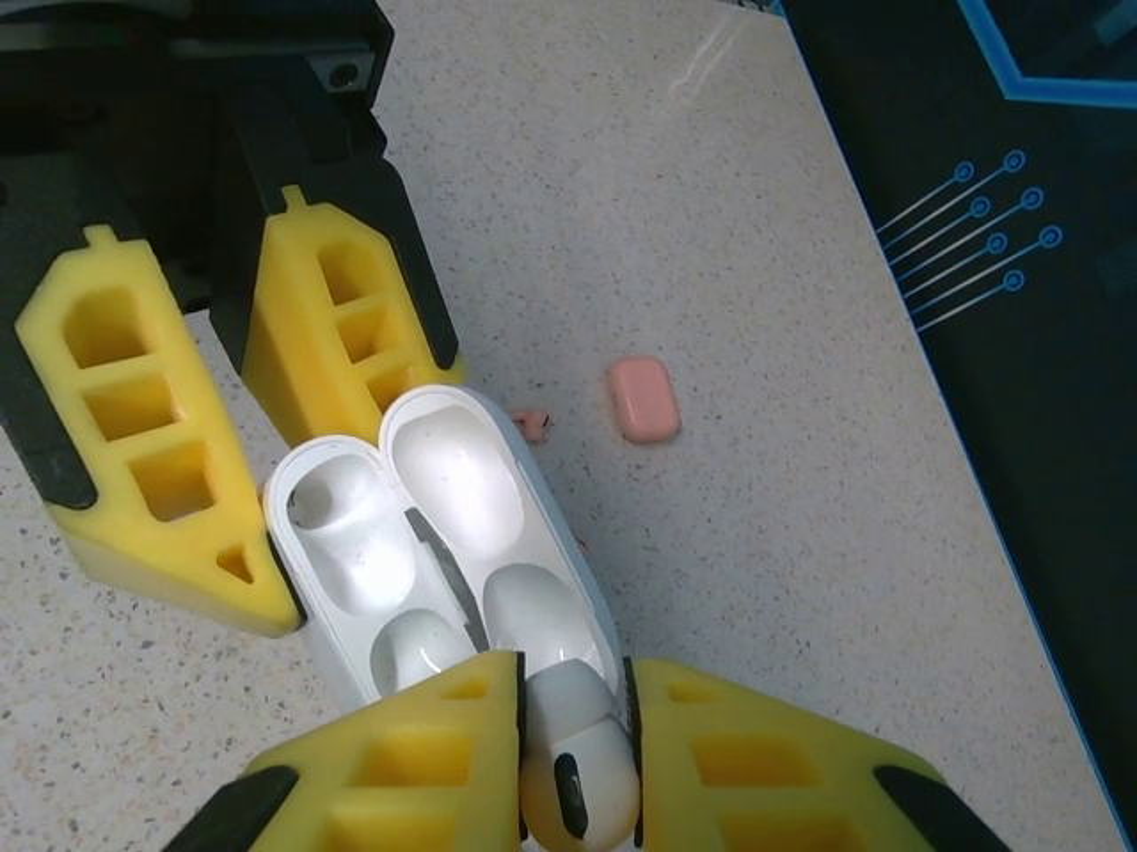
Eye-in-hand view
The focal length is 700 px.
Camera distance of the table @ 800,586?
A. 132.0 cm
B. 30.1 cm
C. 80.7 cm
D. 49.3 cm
D.
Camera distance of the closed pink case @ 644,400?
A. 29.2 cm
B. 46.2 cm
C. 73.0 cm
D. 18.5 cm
B.
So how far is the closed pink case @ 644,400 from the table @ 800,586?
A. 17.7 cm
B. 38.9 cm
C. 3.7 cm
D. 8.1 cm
A.
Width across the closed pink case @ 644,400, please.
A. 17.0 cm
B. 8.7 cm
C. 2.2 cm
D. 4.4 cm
D.
